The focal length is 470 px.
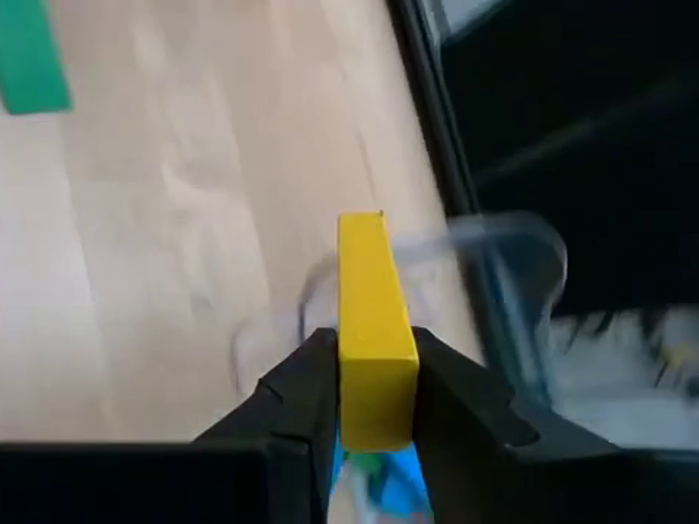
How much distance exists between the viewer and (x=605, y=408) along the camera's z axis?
1787mm

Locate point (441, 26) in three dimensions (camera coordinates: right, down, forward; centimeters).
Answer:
(33.5, -85.6, 172.6)

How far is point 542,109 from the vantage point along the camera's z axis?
1.344m

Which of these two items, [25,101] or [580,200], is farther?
[580,200]

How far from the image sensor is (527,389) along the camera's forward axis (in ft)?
1.135

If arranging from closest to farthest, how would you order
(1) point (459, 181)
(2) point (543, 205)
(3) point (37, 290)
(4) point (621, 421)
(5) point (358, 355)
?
1. (5) point (358, 355)
2. (3) point (37, 290)
3. (1) point (459, 181)
4. (2) point (543, 205)
5. (4) point (621, 421)

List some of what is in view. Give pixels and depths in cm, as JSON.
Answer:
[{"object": "long yellow rectangular block", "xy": [372, 328], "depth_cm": 9.6}]

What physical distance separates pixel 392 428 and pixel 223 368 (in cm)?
18.0

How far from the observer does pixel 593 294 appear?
1408mm

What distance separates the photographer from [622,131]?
118.4cm

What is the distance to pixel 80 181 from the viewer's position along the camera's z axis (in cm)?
23.4

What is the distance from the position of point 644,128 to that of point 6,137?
4.273ft

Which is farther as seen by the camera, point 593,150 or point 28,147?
point 593,150

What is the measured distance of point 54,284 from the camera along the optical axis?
0.717 feet

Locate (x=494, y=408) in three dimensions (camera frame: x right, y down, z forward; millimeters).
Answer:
(21, 21, 68)

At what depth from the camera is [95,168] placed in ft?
0.785

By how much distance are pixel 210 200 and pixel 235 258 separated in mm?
36

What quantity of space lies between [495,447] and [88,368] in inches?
8.45
